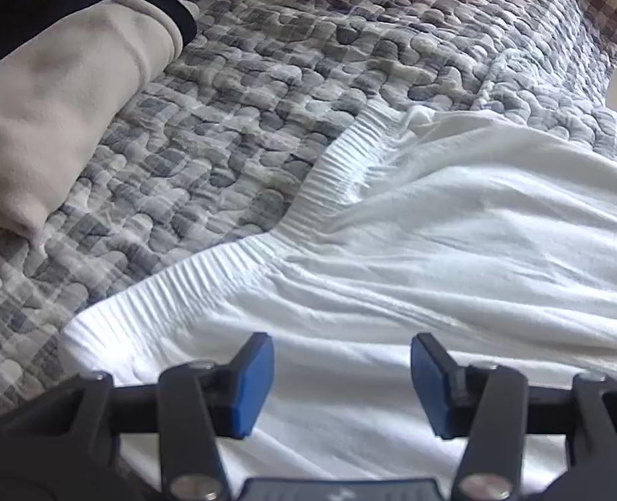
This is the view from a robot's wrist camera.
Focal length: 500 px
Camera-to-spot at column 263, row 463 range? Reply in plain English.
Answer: Roughly 0.161 meters.
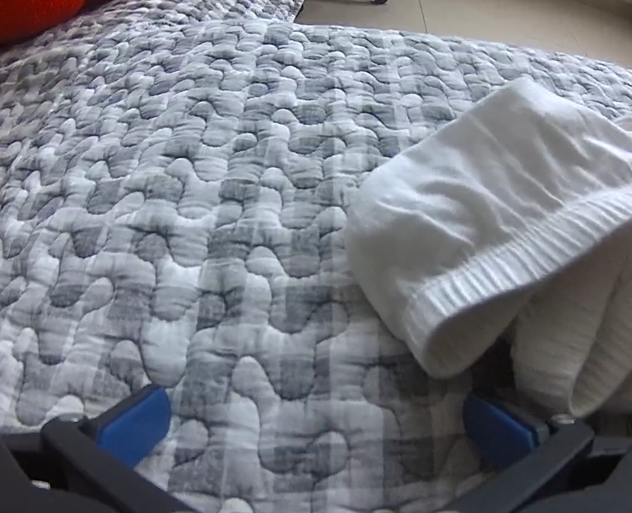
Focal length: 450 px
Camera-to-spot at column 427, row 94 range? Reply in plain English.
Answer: Roughly 0.258 meters.
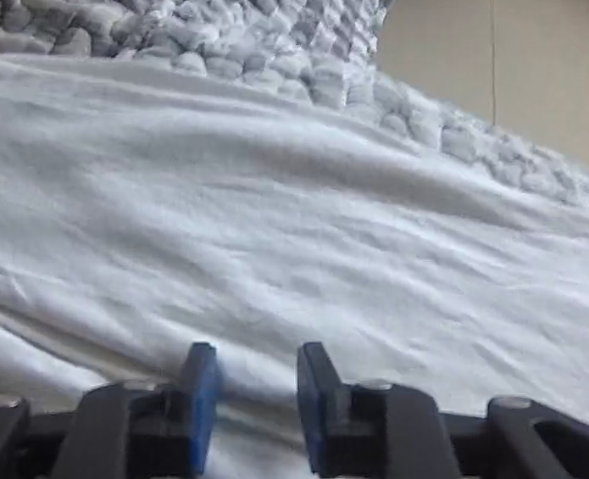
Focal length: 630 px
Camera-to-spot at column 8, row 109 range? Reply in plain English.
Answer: Roughly 0.201 meters.
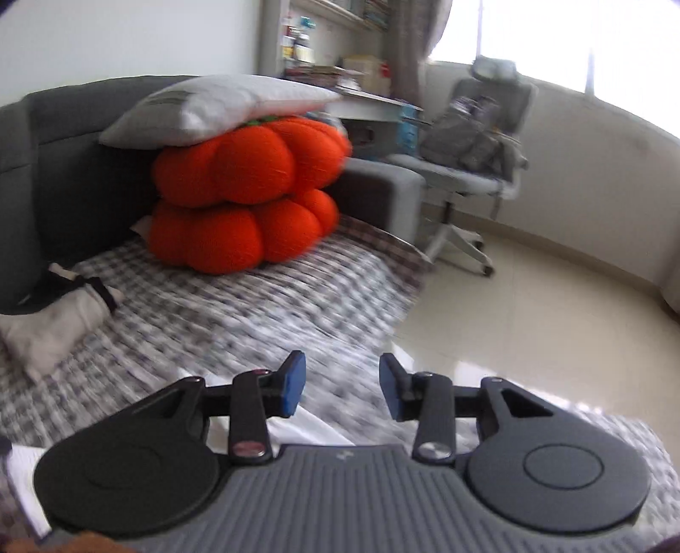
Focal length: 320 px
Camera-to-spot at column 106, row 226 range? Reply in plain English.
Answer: Roughly 0.543 meters.
